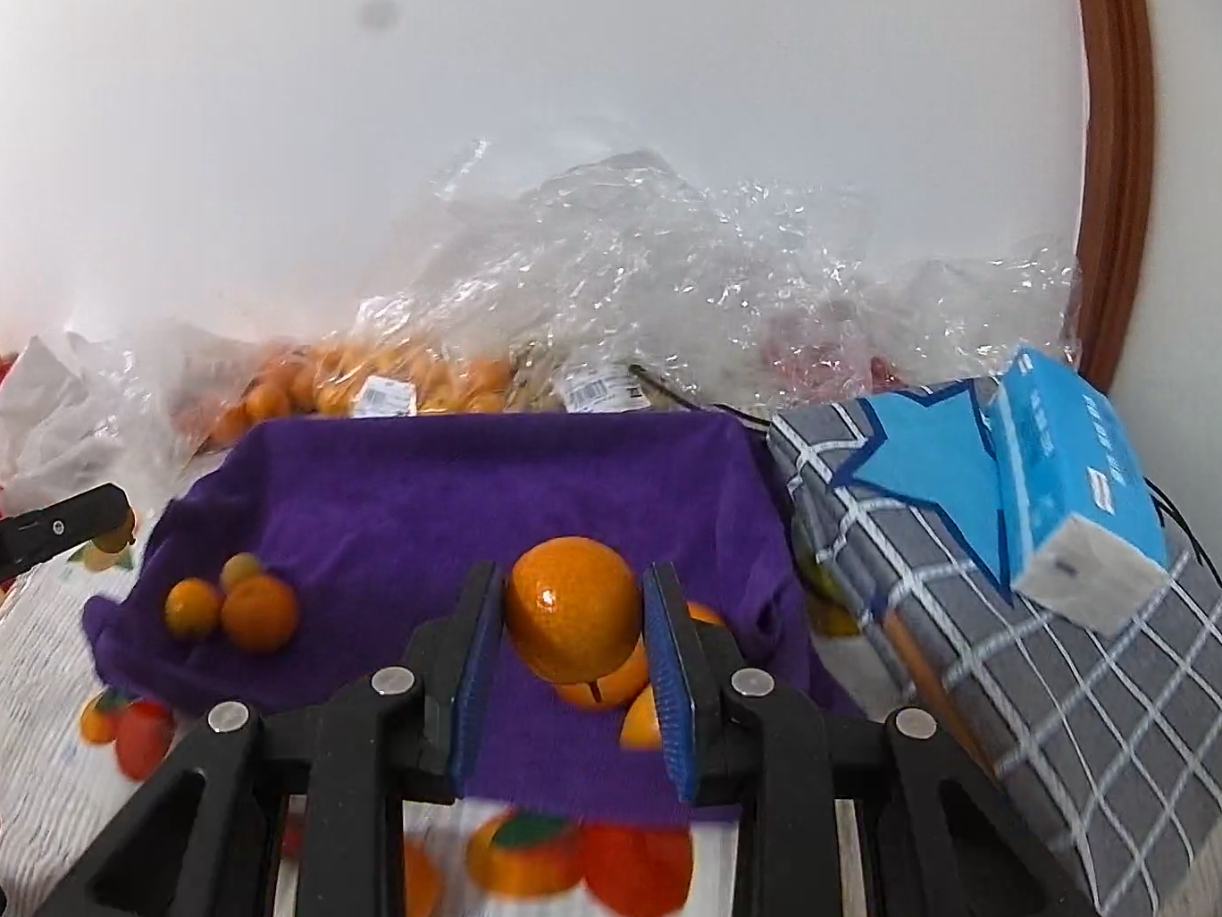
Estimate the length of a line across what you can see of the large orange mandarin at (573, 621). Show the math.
True size ≈ 3.2 cm
Opposite edges: (573, 536), (573, 683)
Size in pixels = 683 - 536 = 147 px
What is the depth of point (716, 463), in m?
0.299
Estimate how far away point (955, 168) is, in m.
0.337
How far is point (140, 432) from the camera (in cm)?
29.0
